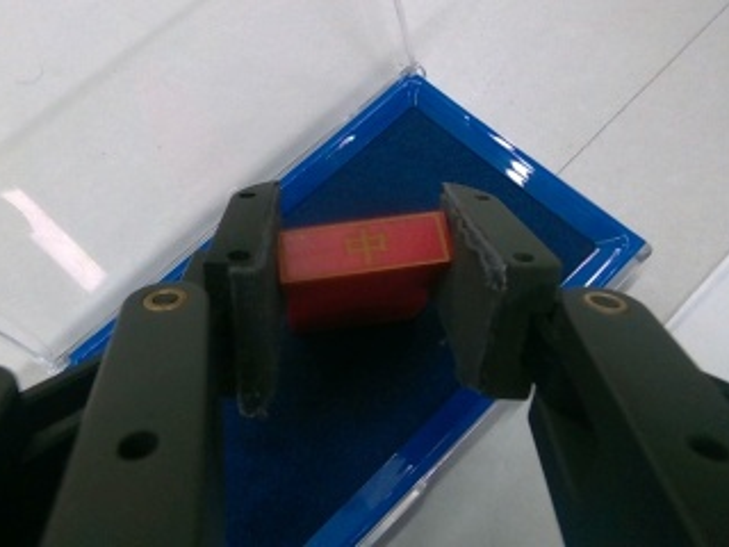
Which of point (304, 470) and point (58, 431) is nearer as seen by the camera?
point (58, 431)

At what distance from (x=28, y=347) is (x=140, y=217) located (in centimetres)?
5.2

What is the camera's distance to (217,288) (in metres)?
0.080

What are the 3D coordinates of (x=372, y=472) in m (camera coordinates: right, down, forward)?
(0.002, 0.046, 0.115)

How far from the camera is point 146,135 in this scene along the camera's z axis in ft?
0.557

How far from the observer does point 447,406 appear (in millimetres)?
120

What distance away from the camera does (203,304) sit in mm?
74

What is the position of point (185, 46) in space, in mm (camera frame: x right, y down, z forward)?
(-69, -87, 184)

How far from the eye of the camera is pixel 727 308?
0.141 meters

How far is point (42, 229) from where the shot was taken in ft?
0.517

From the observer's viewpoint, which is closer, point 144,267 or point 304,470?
point 304,470

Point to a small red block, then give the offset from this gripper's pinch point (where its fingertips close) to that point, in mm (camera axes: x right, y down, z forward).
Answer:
[363,247], offset (3, -1, -7)

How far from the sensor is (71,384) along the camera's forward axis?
7.0 centimetres

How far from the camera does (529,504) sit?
0.409 ft

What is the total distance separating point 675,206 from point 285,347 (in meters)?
0.121

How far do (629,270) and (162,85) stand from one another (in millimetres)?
165

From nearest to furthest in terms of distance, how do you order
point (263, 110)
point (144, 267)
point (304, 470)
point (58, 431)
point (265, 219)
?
point (58, 431) < point (265, 219) < point (304, 470) < point (144, 267) < point (263, 110)

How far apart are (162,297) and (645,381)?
0.069 m
